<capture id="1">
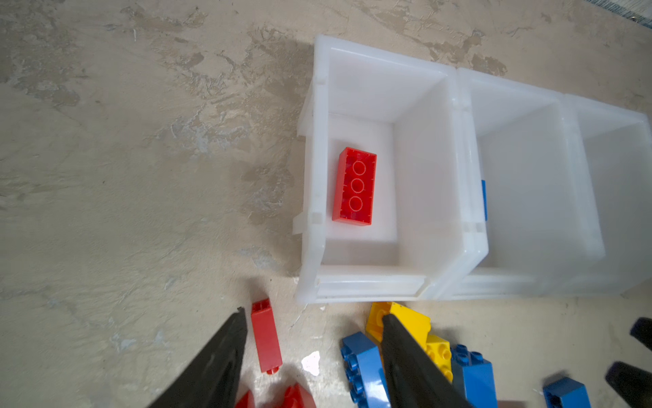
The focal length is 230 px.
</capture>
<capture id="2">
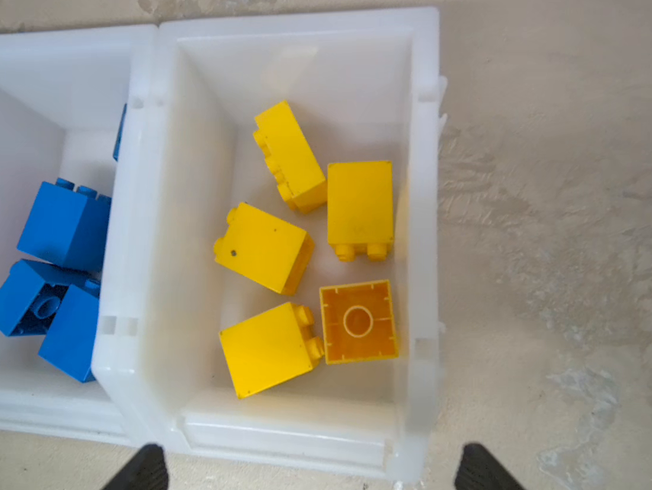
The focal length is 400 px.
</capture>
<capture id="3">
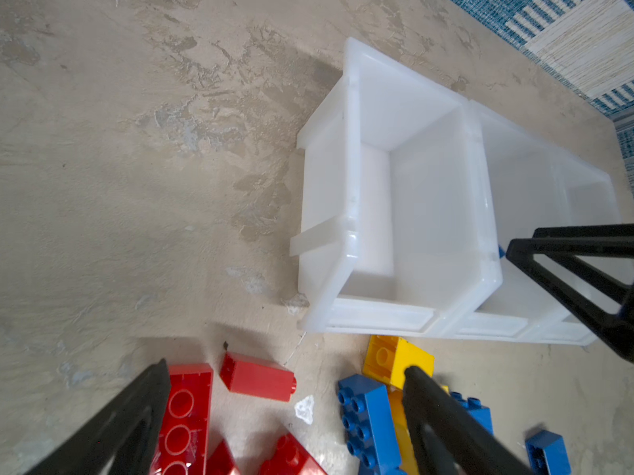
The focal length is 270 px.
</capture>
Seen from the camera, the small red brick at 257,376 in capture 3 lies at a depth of 0.155 m.
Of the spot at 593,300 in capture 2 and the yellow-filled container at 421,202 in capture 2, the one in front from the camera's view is the yellow-filled container at 421,202 in capture 2.
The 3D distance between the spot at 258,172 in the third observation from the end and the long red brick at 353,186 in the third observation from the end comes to 0.091 m.
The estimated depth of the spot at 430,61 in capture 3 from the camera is 0.373 m.
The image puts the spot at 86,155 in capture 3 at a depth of 0.155 m.
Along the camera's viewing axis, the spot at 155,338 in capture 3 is 0.157 m out.
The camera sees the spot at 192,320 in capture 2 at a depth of 0.191 m.
